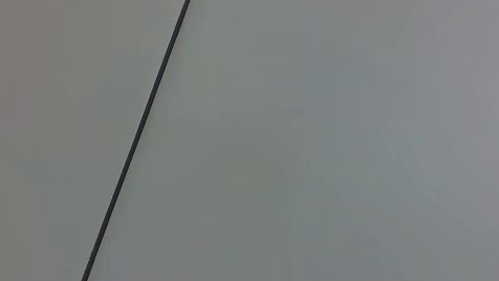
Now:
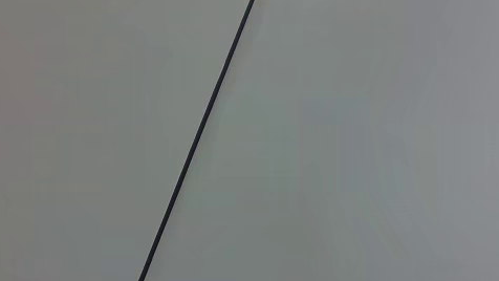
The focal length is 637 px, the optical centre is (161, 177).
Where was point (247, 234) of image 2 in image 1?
[216, 162]
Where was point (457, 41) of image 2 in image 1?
out of view
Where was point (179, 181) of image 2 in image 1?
[146, 113]
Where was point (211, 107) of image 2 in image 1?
[176, 36]
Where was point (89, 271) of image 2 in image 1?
[57, 203]
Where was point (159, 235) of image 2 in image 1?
[127, 167]
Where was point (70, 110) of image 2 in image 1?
[31, 44]
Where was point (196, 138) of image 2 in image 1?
[162, 69]
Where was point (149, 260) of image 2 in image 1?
[117, 192]
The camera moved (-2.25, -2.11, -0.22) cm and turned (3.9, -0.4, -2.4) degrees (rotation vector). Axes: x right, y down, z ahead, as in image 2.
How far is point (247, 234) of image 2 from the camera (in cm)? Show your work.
In image 1: (216, 162)
Lens distortion: small
With the camera's turn undone = (216, 162) rotated by (-3.9, 0.4, 2.4) degrees = (220, 208)
Disparity in x = 220 - 247 = -27 px
Pixels from centre = 220 - 161 = 59 px
Depth = (focal length * move right - pixels from centre * move ahead) / disparity = (637 * (-2.25) - 59 * (-0.22)) / (-27) = (-1433.25 - (-12.98)) / (-27) = -1420.27 / (-27) = 52.6 cm
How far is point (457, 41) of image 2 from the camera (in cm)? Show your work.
In image 1: out of view, so can't triangulate
Depth: about 60.6 cm
